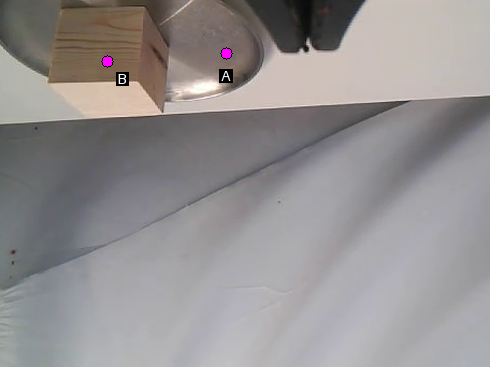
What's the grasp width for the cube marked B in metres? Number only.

0.088

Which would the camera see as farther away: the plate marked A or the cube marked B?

plate

